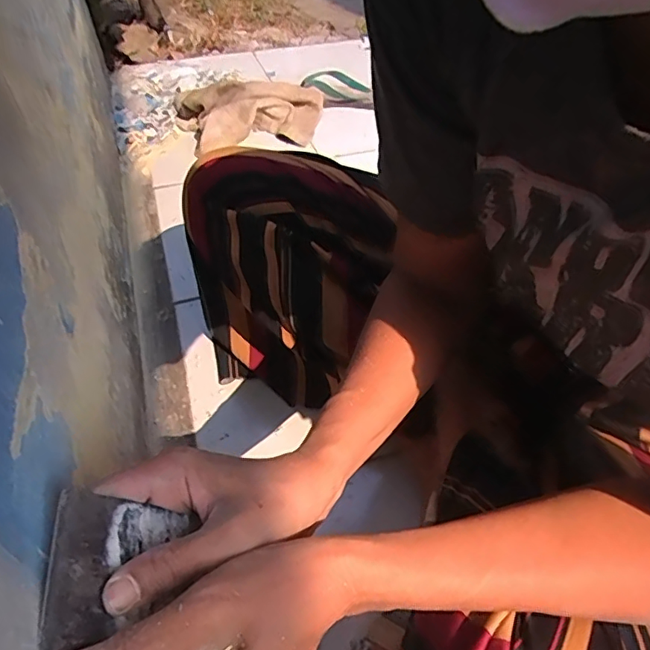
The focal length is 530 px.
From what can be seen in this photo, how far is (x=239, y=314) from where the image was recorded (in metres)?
0.589

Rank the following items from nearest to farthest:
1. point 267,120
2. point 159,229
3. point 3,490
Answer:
point 3,490 → point 159,229 → point 267,120

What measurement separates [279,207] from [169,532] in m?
0.339

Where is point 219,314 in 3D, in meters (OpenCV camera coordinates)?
(-0.121, -0.012, 0.606)

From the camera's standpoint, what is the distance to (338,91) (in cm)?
110.9

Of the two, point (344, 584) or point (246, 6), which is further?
point (246, 6)

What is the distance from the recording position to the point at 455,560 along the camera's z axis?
9.97 inches

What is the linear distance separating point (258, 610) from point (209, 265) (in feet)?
1.362

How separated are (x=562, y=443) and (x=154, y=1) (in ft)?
5.613

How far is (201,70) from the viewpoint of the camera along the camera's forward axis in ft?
4.138

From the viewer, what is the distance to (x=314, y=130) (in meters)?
1.051

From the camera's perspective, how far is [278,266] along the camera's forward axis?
504 mm

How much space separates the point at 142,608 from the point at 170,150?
925 millimetres

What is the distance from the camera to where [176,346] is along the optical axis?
0.652m

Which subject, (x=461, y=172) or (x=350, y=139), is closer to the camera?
(x=461, y=172)

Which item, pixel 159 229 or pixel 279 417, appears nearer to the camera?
pixel 279 417

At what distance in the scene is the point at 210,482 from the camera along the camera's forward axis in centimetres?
25.6

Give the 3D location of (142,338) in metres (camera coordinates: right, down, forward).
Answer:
(-0.226, 0.017, 0.653)

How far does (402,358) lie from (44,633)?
0.793ft

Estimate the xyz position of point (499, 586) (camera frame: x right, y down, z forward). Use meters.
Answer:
(0.084, 0.125, 0.253)

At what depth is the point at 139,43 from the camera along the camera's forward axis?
157.9cm

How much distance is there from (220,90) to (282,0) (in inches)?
51.39

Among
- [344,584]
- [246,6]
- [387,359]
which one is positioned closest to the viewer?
[344,584]
